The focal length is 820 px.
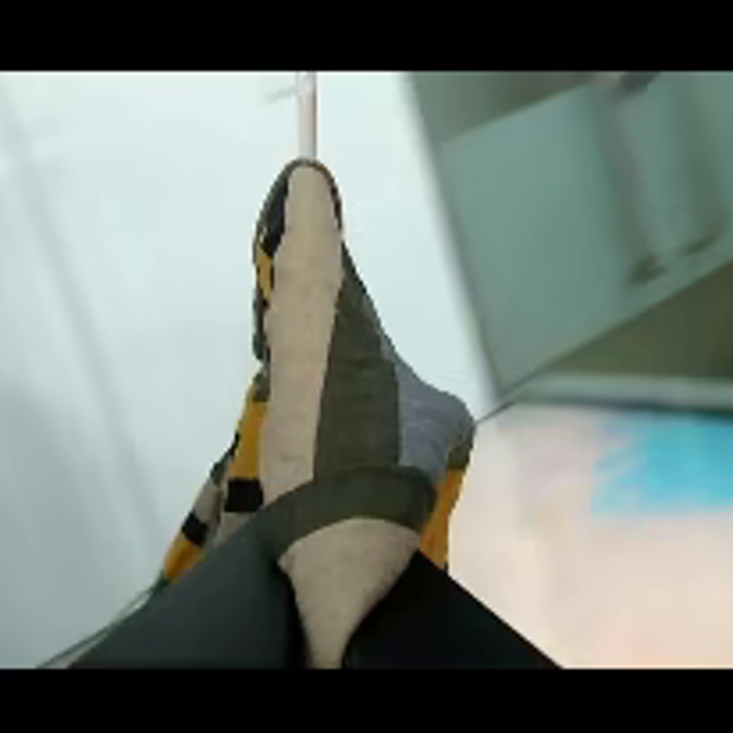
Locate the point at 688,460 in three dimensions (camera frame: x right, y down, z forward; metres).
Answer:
(0.353, 0.105, 0.923)

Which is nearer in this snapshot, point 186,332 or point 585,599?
point 585,599

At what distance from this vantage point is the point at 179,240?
1037mm

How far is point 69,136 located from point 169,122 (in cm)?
12.1

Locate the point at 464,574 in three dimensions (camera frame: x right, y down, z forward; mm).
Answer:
(100, 213, 833)

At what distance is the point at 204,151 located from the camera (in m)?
1.03

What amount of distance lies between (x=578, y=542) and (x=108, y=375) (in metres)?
0.60

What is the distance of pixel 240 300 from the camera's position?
108.3 centimetres

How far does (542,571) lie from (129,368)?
1.858ft

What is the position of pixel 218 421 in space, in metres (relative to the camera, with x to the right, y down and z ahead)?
(-0.200, 0.075, 1.095)

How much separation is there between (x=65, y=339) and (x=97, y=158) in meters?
0.22

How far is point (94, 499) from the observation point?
104.0cm

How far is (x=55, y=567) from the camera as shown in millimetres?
1029

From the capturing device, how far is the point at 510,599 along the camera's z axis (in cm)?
76.3

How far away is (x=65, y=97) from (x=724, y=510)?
33.01 inches

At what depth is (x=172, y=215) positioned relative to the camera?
102.8 centimetres

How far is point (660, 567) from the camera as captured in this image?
73.4cm

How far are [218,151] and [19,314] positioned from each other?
0.32 meters

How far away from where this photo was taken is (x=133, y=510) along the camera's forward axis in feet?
3.49

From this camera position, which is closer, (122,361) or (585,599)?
(585,599)
